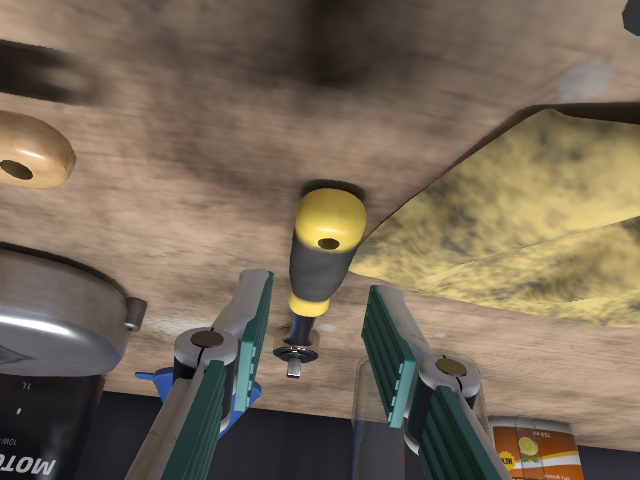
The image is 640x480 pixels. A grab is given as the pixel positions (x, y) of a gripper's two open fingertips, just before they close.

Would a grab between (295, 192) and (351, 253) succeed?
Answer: No

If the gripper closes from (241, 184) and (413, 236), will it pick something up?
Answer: Yes

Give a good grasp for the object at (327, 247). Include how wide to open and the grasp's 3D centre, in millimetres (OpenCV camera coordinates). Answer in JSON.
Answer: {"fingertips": [[269, 245], [368, 258]], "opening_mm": 50, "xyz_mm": [0, 6, 223]}

